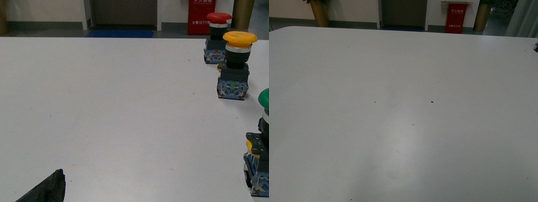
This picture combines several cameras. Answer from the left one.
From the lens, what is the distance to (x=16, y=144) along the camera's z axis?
0.27 meters

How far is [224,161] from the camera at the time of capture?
0.771ft

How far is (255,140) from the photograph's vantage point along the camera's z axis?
0.644ft

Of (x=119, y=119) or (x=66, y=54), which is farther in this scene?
(x=66, y=54)

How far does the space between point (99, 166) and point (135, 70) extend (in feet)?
0.73

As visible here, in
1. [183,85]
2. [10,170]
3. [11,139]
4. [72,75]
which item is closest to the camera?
[10,170]

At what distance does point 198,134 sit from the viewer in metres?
0.28

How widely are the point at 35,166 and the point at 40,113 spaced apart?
9.8 centimetres

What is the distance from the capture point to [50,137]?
28.3cm

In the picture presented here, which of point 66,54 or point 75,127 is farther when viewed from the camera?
point 66,54

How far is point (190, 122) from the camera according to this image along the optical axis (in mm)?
296

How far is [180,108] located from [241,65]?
0.09m

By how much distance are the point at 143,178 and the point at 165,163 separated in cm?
2.7

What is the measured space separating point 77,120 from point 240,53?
0.20m

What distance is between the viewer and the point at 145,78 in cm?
40.5

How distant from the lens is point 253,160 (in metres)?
0.19

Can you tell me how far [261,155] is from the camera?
0.18m

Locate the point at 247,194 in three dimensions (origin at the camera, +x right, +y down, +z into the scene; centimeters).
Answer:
(8.8, 7.3, 20.0)

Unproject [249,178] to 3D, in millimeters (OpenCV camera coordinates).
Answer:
(93, 62, 209)

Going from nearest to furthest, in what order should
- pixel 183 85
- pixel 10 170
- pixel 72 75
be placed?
pixel 10 170 < pixel 183 85 < pixel 72 75

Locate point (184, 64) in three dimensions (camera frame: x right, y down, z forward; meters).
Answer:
(0.084, -0.061, 0.452)

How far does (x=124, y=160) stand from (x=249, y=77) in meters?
0.25

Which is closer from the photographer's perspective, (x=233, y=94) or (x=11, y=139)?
(x=11, y=139)
